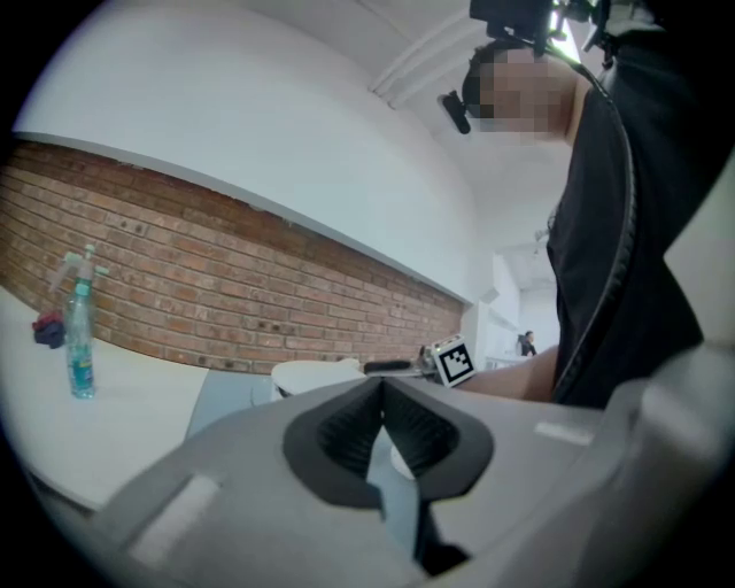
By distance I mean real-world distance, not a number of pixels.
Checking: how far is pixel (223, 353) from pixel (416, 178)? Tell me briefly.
Roughly 1554 millimetres in a straight line.
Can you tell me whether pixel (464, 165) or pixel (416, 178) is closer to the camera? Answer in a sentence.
It looks like pixel (416, 178) is nearer.
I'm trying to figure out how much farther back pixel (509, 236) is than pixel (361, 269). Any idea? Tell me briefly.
About 665 millimetres further away.
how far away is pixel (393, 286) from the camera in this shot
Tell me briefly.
Roughly 1121 millimetres from the viewpoint.
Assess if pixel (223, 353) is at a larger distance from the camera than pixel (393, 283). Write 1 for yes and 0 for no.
0
